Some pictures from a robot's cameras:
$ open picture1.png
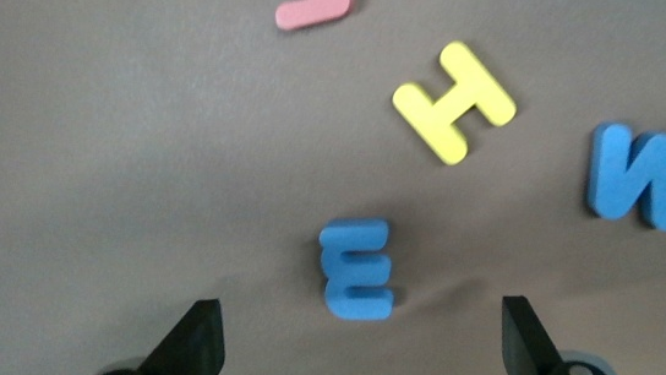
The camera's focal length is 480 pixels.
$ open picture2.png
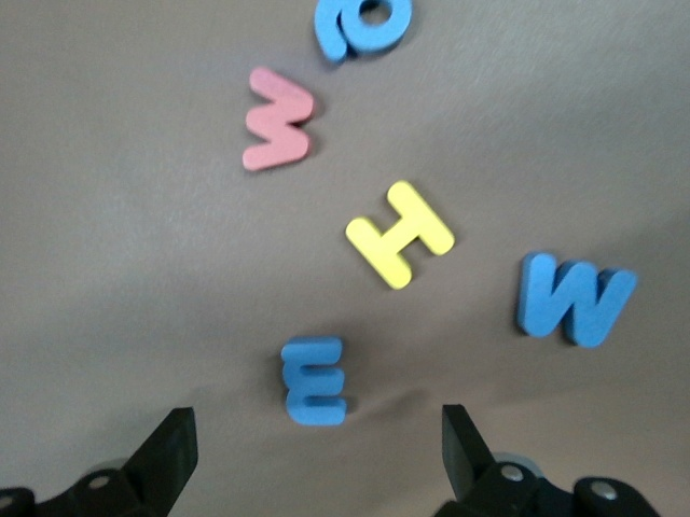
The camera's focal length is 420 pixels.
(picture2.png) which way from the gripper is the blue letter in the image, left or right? Right.
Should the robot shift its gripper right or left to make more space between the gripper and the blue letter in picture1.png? Left.
